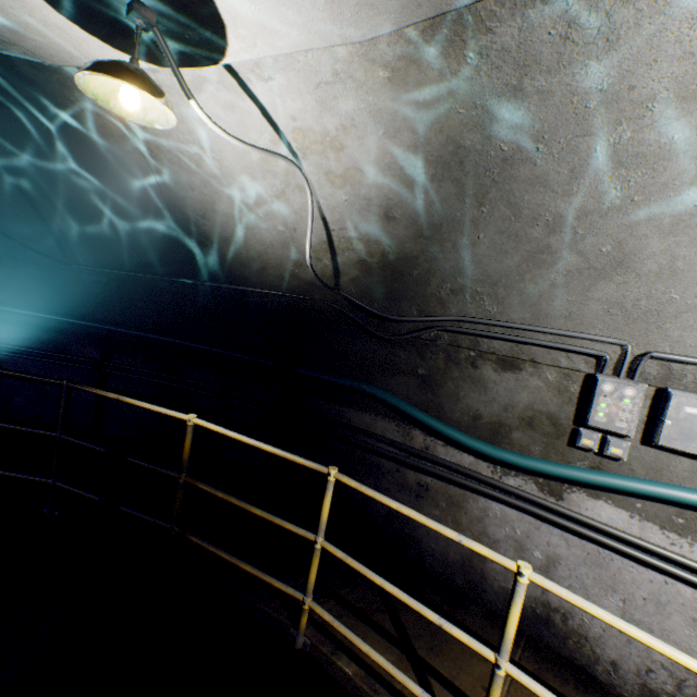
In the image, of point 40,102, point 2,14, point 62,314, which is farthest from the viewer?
point 62,314

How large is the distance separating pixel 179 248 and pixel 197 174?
1.04 metres

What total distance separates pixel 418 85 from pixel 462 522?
3494 millimetres

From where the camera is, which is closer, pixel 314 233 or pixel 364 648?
pixel 364 648

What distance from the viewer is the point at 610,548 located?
2.63 m

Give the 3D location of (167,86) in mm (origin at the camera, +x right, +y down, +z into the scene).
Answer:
(-1406, -2032, 2703)

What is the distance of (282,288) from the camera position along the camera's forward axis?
3.97m

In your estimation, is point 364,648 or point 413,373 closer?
point 364,648

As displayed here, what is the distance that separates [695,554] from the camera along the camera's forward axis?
2348 mm

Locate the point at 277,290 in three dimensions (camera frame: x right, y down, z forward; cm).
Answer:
(-82, -67, 400)

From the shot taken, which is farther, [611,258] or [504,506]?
[504,506]

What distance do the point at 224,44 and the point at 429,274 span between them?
216cm

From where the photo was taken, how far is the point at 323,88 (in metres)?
2.34

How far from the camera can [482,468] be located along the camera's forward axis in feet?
10.5

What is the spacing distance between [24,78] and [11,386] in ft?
11.8

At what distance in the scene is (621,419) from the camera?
247 cm

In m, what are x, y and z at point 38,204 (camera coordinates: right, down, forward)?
(-3.57, -1.66, 4.01)

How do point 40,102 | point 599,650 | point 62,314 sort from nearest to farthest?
1. point 599,650
2. point 40,102
3. point 62,314

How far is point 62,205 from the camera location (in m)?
4.00

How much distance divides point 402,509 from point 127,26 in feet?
10.9

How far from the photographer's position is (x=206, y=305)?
4.36 metres

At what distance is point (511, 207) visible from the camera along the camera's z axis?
8.11ft

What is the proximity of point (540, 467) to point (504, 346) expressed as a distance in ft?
3.31
